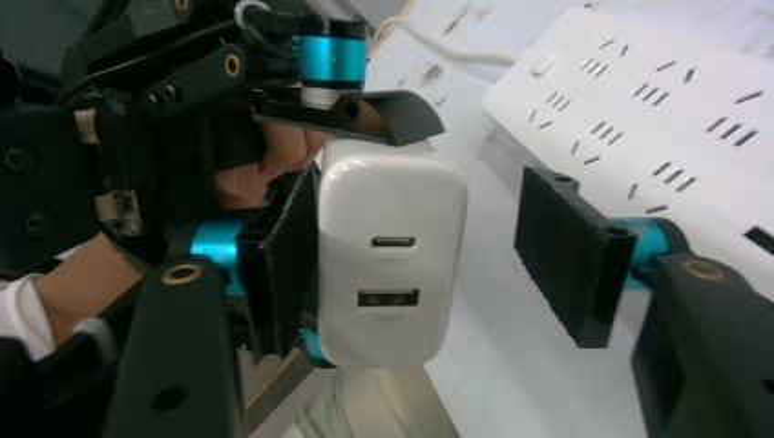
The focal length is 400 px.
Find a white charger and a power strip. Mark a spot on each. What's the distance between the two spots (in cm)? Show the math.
White charger: at (393, 188), depth: about 7.2 cm
Power strip: at (636, 104), depth: about 19.1 cm
Difference across the image: about 13.0 cm
Depth difference = 19.1 - 7.2 = 11.9 cm
Straight-line distance = sqrt(difference across the image^2 + depth difference^2) = sqrt(13.0^2 + 11.9^2) = 17.6 cm
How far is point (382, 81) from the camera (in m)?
0.491
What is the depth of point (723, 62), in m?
0.170
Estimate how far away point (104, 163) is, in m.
0.126
